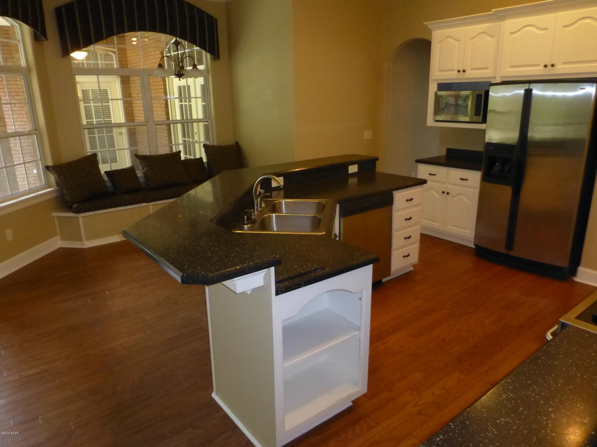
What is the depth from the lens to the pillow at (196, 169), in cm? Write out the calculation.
Edge pixels: (191, 158), (200, 182)
Real size across the view ~ 35.8 cm
Size in the image = sqrt((200 - 191)**2 + (182 - 158)**2) = 26 px
Focal length ~ 410 px
Depth = focal length * real size / size in the image = 410 * 35.8 / 26 = 564.5 cm
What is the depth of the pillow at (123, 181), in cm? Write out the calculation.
Edge pixels: (104, 171), (142, 189)
Real size across the view ~ 53.6 cm
Size in the image = sqrt((142 - 104)**2 + (189 - 171)**2) = 42 px
Depth = focal length * real size / size in the image = 410 * 53.6 / 42 = 523.2 cm
